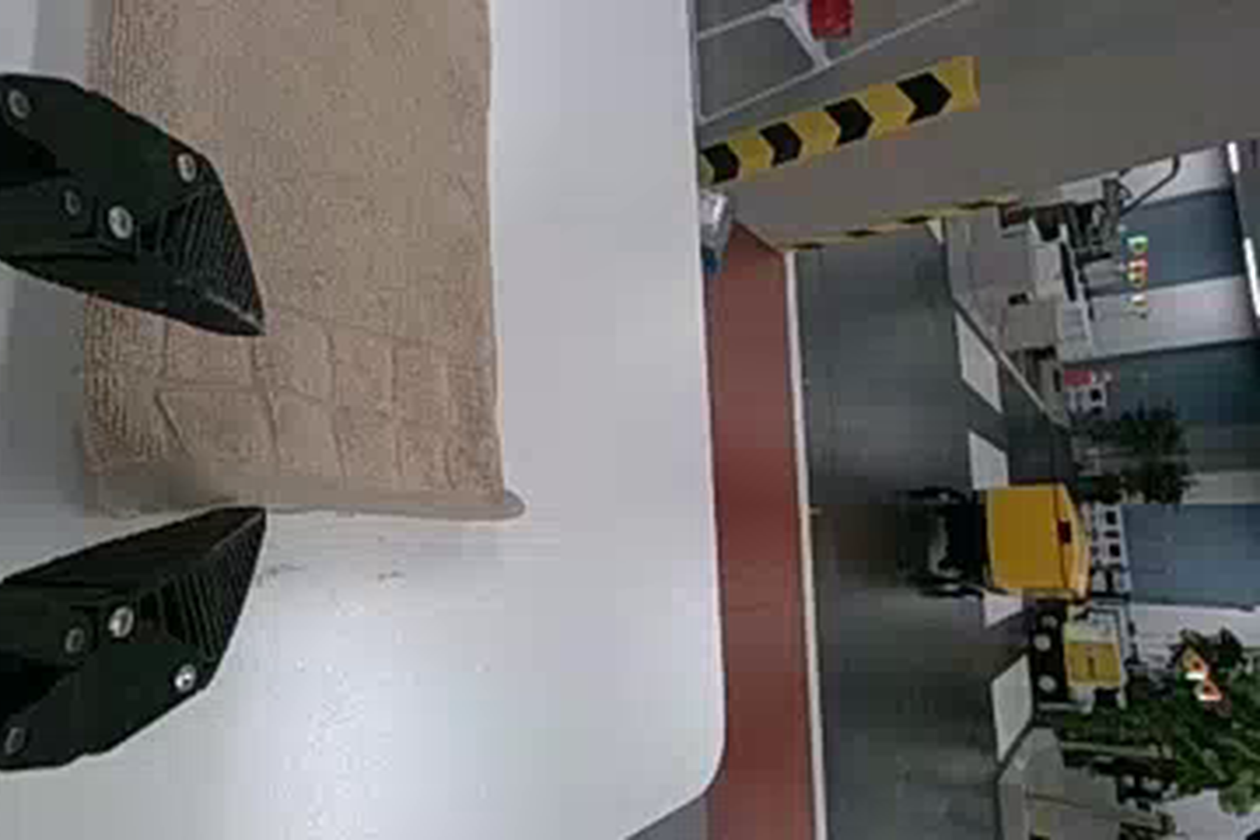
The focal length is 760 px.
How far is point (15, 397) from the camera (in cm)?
19.4
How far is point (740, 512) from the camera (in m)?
2.495
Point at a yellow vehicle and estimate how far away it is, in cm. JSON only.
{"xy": [1009, 547], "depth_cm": 401.3}
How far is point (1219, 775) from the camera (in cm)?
646.6
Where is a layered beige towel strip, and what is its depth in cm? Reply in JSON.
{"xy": [330, 414], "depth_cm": 25.5}
